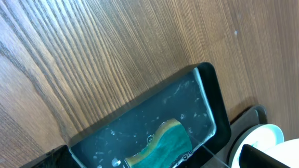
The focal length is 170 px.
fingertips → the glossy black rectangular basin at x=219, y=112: 10.7 in
